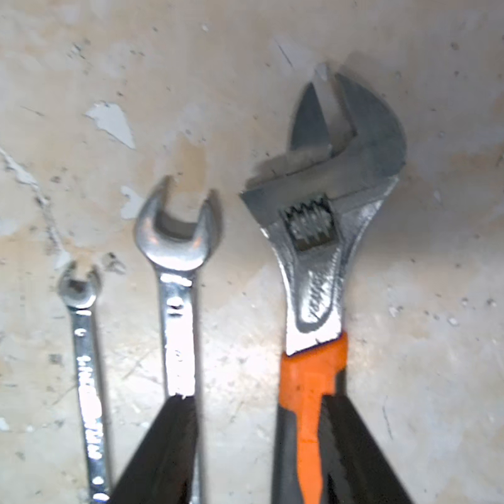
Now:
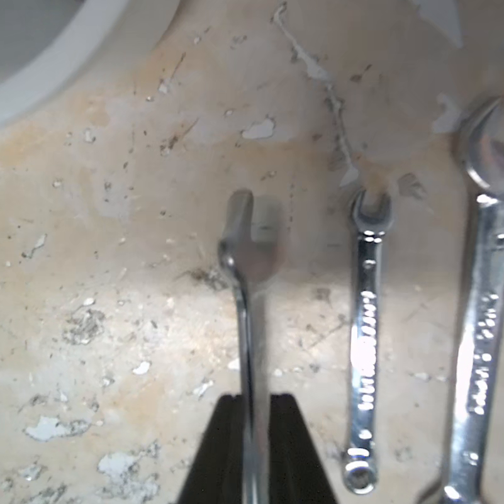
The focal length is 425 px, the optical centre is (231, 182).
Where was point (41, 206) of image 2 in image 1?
out of view
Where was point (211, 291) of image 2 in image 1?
out of view
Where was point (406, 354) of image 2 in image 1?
[130, 407]
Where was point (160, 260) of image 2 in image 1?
out of view
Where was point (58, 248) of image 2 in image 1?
out of view
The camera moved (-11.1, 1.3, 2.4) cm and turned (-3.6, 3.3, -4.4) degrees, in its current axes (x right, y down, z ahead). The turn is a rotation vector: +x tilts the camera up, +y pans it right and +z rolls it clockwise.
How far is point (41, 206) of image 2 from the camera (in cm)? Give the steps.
Match in image 1: out of view, so can't triangulate
Depth by eye ≈ 14.0 cm
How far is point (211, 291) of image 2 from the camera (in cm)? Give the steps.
Match in image 1: out of view, so can't triangulate
Depth by eye ≈ 14.1 cm
